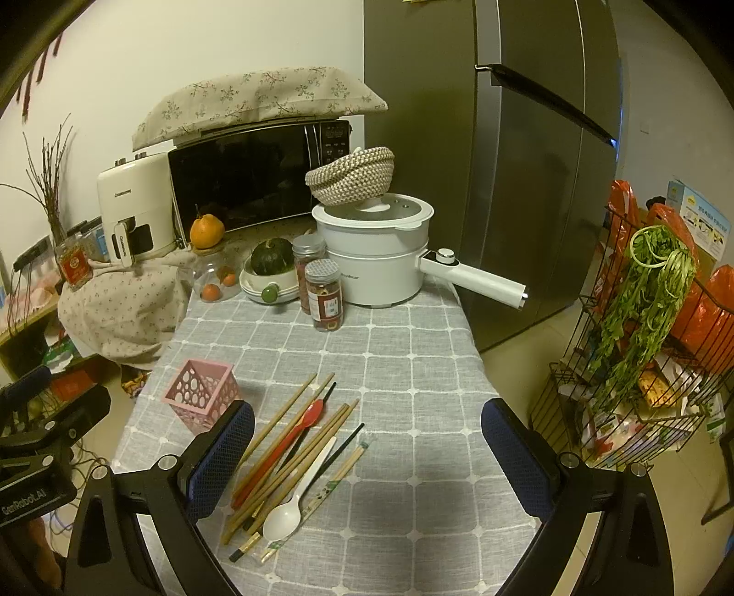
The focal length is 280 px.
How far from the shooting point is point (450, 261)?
1.585 ft

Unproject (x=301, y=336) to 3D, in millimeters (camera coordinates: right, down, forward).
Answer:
(-122, 25, 500)

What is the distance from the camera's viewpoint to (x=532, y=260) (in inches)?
28.55

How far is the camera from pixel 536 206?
0.599 metres

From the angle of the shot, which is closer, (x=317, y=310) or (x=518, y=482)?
(x=518, y=482)

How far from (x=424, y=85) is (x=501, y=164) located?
0.320 meters

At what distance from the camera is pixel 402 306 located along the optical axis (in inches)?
22.25

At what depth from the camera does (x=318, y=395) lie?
1.311 ft

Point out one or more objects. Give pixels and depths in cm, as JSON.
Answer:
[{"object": "grey checked tablecloth", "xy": [413, 349], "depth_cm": 47.2}]

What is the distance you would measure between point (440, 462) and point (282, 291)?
0.416 m

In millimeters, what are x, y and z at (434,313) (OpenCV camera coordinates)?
(128, -17, 545)

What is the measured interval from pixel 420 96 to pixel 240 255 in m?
0.627

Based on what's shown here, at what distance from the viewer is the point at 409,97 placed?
595 millimetres

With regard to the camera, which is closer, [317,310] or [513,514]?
[513,514]

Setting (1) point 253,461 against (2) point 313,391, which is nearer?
(1) point 253,461

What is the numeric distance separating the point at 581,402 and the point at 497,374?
42.3 cm

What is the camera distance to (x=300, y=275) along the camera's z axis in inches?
19.48

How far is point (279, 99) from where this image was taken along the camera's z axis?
1.521ft
